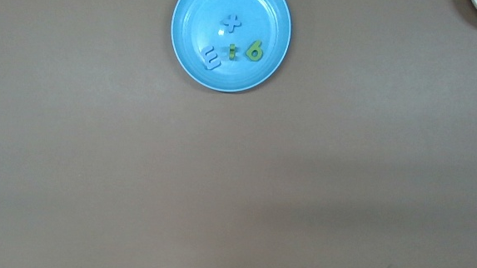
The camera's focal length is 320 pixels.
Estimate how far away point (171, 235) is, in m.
0.630
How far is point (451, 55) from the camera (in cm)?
54.9
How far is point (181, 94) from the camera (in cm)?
58.1
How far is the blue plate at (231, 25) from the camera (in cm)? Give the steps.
True span ~ 19.9 cm
Opposite edges: (171, 30), (290, 30)
Apparent span = 290 - 171 = 119 px
Distance from the camera = focal length * true span / apparent span = 320 * 19.9 / 119 = 53.5 cm
